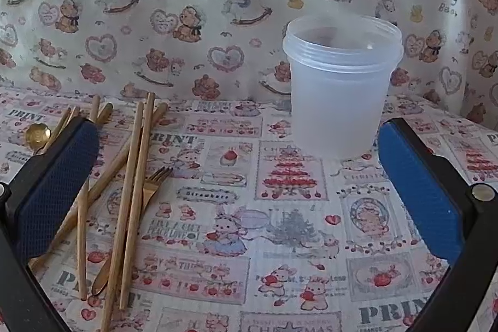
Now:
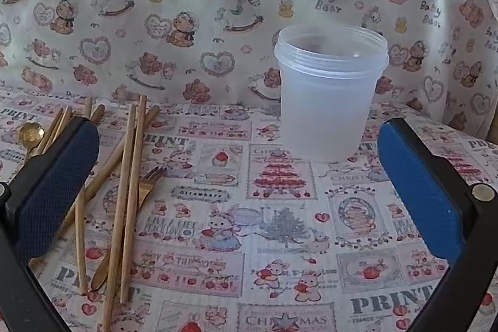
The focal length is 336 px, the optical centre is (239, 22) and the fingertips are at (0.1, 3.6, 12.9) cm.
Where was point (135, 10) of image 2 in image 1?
[140, 5]
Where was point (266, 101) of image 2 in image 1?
[278, 96]
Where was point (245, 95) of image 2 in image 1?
[256, 91]
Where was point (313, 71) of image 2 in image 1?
[323, 66]
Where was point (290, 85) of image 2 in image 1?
[300, 79]
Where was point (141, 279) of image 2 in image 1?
[142, 284]
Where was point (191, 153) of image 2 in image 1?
[199, 152]
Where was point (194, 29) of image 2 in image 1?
[201, 23]
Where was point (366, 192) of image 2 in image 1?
[380, 192]
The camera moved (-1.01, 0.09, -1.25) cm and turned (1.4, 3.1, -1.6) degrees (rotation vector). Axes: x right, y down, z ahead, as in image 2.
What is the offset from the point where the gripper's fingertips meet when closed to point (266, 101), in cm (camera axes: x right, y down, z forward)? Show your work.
Match in image 1: (278, 96)
Lens distortion: small
Without the rotation = (278, 96) rotated by (-1.4, -3.1, 1.6) degrees = (258, 105)
Parallax in x = 258 - 266 = -8 px, too small to triangulate
Depth: about 36.5 cm
Right of the camera = (x - centre x) * depth / focal length = (266 - 239) * 36.5 / 336 = 2.9 cm
Down from the camera = (y - centre y) * depth / focal length = (101 - 22) * 36.5 / 336 = 8.6 cm
From the fingertips = (right, down, depth) - fingertips = (2.9, 8.6, 36.5) - (0.1, 3.6, 12.9) = (2.8, 5.0, 23.6) cm
Between the fingers? no
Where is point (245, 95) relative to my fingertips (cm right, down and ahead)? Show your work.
Match in image 1: (256, 91)
Lens distortion: small
Without the rotation = (256, 91) rotated by (-1.4, -3.1, 1.6) degrees = (236, 100)
Parallax in x = 236 - 245 = -9 px, too small to triangulate
Depth: about 36.3 cm
Right of the camera = (x - centre x) * depth / focal length = (245 - 239) * 36.3 / 336 = 0.6 cm
Down from the camera = (y - centre y) * depth / focal length = (95 - 22) * 36.3 / 336 = 7.9 cm
From the fingertips = (right, down, depth) - fingertips = (0.6, 7.9, 36.3) - (0.1, 3.6, 12.9) = (0.5, 4.3, 23.4) cm
Between the fingers? no
